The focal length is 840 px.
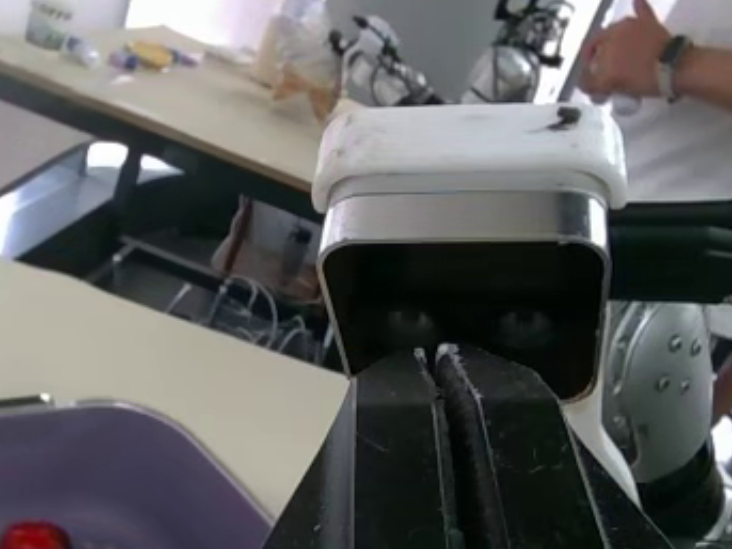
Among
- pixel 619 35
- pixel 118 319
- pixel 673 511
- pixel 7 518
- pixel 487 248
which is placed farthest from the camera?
pixel 619 35

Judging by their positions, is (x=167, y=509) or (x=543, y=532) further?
(x=167, y=509)

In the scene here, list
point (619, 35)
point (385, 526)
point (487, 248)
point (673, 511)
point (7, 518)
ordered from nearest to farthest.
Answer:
1. point (385, 526)
2. point (487, 248)
3. point (673, 511)
4. point (7, 518)
5. point (619, 35)

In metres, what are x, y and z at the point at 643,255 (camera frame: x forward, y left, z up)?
(0.126, -0.041, 0.003)

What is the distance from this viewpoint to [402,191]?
120 mm

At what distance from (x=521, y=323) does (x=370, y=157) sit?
0.034 metres

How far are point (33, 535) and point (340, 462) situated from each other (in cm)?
33.2

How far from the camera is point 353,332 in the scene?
0.434 ft

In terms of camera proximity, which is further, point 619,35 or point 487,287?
point 619,35

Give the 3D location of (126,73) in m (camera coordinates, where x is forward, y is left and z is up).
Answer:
(1.458, 0.413, 0.346)

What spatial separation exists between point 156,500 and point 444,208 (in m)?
0.326

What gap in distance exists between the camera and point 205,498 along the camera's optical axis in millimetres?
384

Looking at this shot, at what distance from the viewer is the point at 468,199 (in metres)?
0.118

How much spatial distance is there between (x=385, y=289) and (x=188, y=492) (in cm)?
29.7

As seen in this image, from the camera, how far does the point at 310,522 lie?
0.065 metres

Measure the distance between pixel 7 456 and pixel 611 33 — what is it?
77.9 centimetres

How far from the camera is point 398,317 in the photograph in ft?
0.423

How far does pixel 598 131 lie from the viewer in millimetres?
122

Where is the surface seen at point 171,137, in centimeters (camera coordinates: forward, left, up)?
(124.9, 28.8, 20.2)

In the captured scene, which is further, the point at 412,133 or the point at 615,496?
the point at 412,133

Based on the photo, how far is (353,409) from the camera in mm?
76

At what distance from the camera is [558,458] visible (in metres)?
0.068

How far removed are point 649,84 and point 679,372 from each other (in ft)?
2.323
